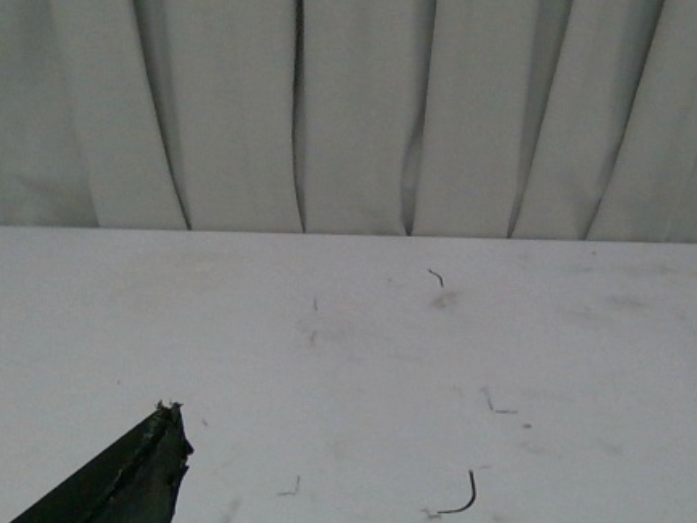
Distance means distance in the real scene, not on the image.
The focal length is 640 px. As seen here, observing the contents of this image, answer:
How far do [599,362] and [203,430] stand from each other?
0.316 m

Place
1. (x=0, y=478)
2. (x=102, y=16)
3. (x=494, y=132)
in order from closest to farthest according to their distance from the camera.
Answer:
(x=0, y=478) → (x=102, y=16) → (x=494, y=132)

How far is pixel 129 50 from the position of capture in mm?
582

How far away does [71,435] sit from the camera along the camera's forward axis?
445mm

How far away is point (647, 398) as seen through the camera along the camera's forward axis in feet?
1.569

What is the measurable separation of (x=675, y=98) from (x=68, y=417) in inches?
22.74

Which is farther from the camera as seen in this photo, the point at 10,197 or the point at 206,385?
the point at 10,197

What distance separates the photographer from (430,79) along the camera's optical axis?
59.3 cm

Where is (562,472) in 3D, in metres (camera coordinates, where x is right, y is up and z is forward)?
(0.142, -0.140, 0.414)

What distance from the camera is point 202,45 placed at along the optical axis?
58.3 cm

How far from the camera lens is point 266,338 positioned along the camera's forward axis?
0.543 m

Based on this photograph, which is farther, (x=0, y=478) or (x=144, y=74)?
(x=144, y=74)

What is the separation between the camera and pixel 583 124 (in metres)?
0.612

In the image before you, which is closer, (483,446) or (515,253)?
(483,446)

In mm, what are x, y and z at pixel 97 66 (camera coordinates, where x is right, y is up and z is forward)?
(-225, 175, 591)

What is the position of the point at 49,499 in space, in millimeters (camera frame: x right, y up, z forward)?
(-36, -28, 77)

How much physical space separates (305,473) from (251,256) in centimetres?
29.4

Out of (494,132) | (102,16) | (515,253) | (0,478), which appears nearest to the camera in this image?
(0,478)

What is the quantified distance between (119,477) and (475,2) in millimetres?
548

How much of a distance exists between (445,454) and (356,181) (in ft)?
1.044

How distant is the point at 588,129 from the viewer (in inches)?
24.18

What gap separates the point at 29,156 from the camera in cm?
66.1

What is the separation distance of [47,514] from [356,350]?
18.12 inches
